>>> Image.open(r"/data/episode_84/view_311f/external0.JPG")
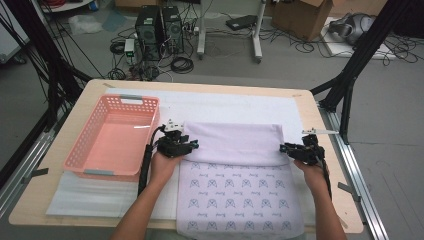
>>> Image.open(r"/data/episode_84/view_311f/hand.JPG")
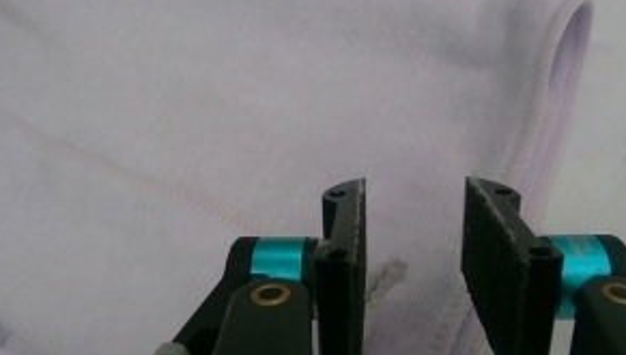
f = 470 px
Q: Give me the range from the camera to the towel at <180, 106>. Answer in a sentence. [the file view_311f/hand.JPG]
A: The towel at <180, 106> is at a depth of 20.2 centimetres.
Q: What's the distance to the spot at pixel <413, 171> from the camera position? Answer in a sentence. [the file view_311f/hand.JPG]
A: Relative to the camera, the spot at pixel <413, 171> sits at a depth of 15.0 centimetres.
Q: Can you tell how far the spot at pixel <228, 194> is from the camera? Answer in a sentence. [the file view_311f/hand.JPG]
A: The range from the camera to the spot at pixel <228, 194> is 17.1 centimetres.
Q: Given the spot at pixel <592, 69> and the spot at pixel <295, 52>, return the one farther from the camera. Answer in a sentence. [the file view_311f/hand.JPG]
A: Of the pair the spot at pixel <592, 69> and the spot at pixel <295, 52>, the one farther out is the spot at pixel <295, 52>.
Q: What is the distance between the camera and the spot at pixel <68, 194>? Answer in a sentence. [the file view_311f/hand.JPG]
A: The spot at pixel <68, 194> appears at a camera distance of 19.5 centimetres.
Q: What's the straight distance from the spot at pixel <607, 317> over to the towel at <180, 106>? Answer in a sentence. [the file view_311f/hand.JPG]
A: distance from the spot at pixel <607, 317> to the towel at <180, 106> is roughly 17.8 centimetres
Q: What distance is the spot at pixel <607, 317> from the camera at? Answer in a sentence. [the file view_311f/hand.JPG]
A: Seen from the camera, the spot at pixel <607, 317> lies at a depth of 5.9 centimetres.
